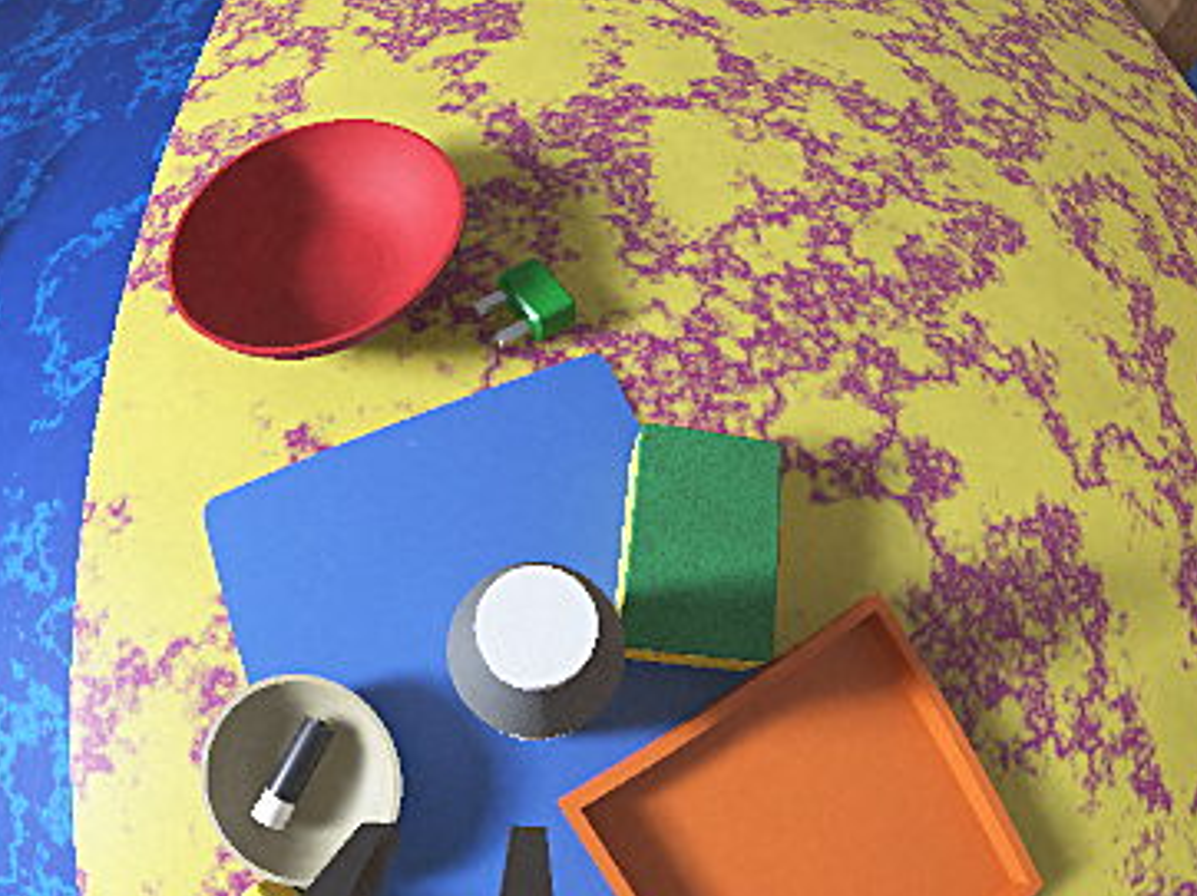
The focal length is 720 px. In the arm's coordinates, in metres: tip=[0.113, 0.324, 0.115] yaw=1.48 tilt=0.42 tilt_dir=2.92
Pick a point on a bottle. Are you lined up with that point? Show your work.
Bottle: pixel (537, 649)
Where the gripper would land: (499, 785)
Gap right in the picture ≈ 0.017 m
Gap up in the picture ≈ 0.041 m
Picture right, in the arm's axes = (cos(yaw), sin(yaw)) = (cos(1.48), sin(1.48)) = (0.091, 0.996)
Picture up, in the arm's axes = (-sin(yaw), cos(yaw)) = (-0.996, 0.091)
Move = gap right × picture right + gap up × picture up = 0.017 × (0.091, 0.996) + 0.041 × (-0.996, 0.091) = (-0.039, 0.021) m
Goal = tip + move = (0.113, 0.324) + (-0.039, 0.021) = (0.074, 0.345) m
Distance to move = √((-0.039)² + 0.021²) = 0.044 m
Lined up (within 0.02 m)? 0.044 ≥ 0.02, so no
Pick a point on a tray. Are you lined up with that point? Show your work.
Tray: pixel (808, 851)
Where the gripper would land: (499, 785)
Gap right in the picture ≈ 0.137 m
Gap up in the picture ≈ -0.037 m
Picture right, in the arm's axes = (cos(yaw), sin(yaw)) = (cos(1.48), sin(1.48)) = (0.091, 0.996)
Picture up, in the arm's axes = (-sin(yaw), cos(yaw)) = (-0.996, 0.091)
Move = gap right × picture right + gap up × picture up = 0.137 × (0.091, 0.996) + (-0.037) × (-0.996, 0.091) = (0.049, 0.133) m
Goal = tip + move = (0.113, 0.324) + (0.049, 0.133) = (0.162, 0.457) m
Distance to move = √(0.049² + 0.133²) = 0.142 m
Lined up (within 0.02 m)? 0.142 ≥ 0.02, so no
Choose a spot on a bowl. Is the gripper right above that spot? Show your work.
Bowl: pixel (329, 795)
Where the gripper would land: (499, 785)
Gap right in the picture ≈ -0.074 m
Gap up in the picture ≈ -0.006 m
Picture right, in the arm's axes = (cos(yaw), sin(yaw)) = (cos(1.48), sin(1.48)) = (0.091, 0.996)
Picture up, in the arm's axes = (-sin(yaw), cos(yaw)) = (-0.996, 0.091)
Move = gap right × picture right + gap up × picture up = -0.074 × (0.091, 0.996) + (-0.006) × (-0.996, 0.091) = (-0.001, -0.074) m
Goal = tip + move = (0.113, 0.324) + (-0.001, -0.074) = (0.112, 0.250) m
Distance to move = √((-0.001)² + (-0.074)²) = 0.074 m
Lined up (within 0.02 m)? 0.074 ≥ 0.02, so no
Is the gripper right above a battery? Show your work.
Battery: pixel (292, 772)
Where the gripper would land: (499, 785)
Gap right in the picture ≈ -0.086 m
Gap up in the picture ≈ 0.004 m
Picture right, in the arm's axes = (cos(yaw), sin(yaw)) = (cos(1.48), sin(1.48)) = (0.091, 0.996)
Picture up, in the arm's axes = (-sin(yaw), cos(yaw)) = (-0.996, 0.091)
Move = gap right × picture right + gap up × picture up = -0.086 × (0.091, 0.996) + 0.004 × (-0.996, 0.091) = (-0.012, -0.085) m
Goal = tip + move = (0.113, 0.324) + (-0.012, -0.085) = (0.101, 0.239) m
Distance to move = √((-0.012)² + (-0.085)²) = 0.086 m
Lined up (within 0.02 m)? 0.086 ≥ 0.02, so no
